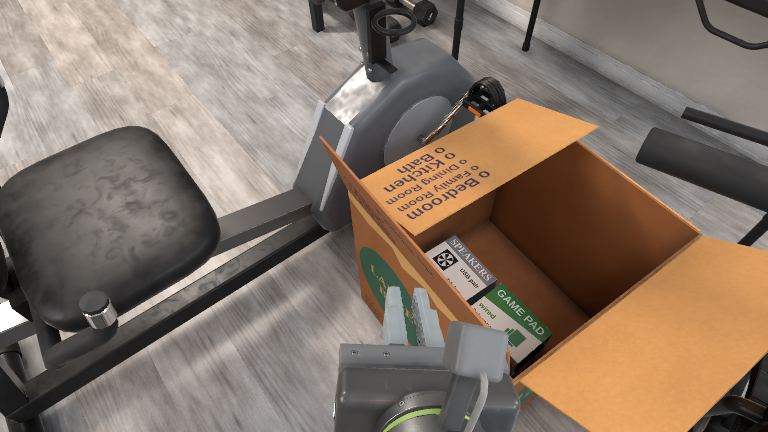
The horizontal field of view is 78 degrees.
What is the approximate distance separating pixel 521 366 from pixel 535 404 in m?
0.089

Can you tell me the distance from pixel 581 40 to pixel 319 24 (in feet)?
3.533

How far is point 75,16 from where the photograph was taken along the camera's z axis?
2.197m

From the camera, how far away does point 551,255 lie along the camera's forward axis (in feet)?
4.123

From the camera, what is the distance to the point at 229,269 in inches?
48.54

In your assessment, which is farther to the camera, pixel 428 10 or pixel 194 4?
pixel 194 4

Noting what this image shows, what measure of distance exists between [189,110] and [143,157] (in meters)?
0.926

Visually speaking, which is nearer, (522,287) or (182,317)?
(182,317)

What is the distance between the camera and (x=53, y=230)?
832 mm

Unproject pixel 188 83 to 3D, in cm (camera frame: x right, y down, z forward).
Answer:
(-77.1, -52.3, 188.0)

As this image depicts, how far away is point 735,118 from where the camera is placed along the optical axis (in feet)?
5.135

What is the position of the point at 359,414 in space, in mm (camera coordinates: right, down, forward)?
(-14, 116, 279)

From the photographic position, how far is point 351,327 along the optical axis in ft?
4.091

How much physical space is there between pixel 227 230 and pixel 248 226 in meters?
0.048

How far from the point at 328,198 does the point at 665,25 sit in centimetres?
129.3

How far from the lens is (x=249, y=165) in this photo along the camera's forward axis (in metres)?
1.606

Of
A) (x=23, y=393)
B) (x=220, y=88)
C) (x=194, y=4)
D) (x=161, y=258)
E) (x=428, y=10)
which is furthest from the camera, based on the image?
(x=194, y=4)

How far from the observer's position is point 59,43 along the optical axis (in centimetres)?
206.7

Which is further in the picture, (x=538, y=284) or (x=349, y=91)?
(x=538, y=284)

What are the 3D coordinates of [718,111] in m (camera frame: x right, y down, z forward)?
(1.121, -0.350, 1.596)

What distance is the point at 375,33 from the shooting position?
3.176ft

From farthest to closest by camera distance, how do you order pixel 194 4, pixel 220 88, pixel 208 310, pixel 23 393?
pixel 194 4 → pixel 220 88 → pixel 208 310 → pixel 23 393

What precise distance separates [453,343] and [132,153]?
91.0cm
